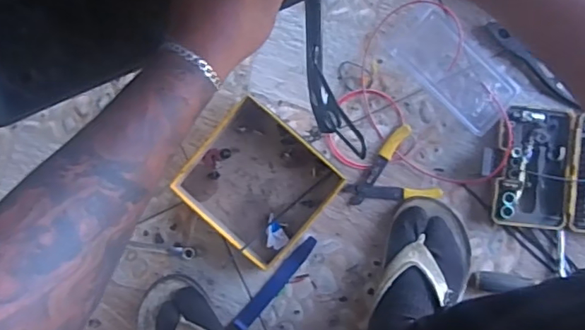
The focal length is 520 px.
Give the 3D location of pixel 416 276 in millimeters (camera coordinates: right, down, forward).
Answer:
(150, 135, 638)

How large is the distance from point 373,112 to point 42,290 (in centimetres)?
52.6

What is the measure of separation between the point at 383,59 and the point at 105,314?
514 mm

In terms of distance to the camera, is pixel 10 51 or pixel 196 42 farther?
pixel 10 51

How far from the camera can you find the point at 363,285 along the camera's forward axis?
0.705m

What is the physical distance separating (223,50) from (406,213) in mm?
417

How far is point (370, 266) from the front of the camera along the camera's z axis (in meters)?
0.707

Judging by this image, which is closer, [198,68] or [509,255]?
[198,68]

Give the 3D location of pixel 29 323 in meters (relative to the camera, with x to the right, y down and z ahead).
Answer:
(-0.130, 0.079, 0.256)

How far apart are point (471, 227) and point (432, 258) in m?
0.099

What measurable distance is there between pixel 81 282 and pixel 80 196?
4.6 centimetres

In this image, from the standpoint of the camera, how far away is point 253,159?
0.709 metres

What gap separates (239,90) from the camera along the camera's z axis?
71.4 cm

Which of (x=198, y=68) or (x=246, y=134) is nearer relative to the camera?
(x=198, y=68)

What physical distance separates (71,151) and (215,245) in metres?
0.433

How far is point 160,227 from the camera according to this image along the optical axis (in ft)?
2.341

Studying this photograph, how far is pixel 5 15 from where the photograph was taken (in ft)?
1.408

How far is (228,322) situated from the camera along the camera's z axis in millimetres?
698

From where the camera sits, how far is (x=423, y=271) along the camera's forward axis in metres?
0.640

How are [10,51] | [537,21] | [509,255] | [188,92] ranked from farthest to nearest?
[509,255]
[10,51]
[188,92]
[537,21]

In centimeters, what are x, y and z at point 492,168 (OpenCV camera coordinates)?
(25.6, 0.5, 68.0)

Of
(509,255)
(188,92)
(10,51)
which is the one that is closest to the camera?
(188,92)

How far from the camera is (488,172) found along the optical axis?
0.679 meters
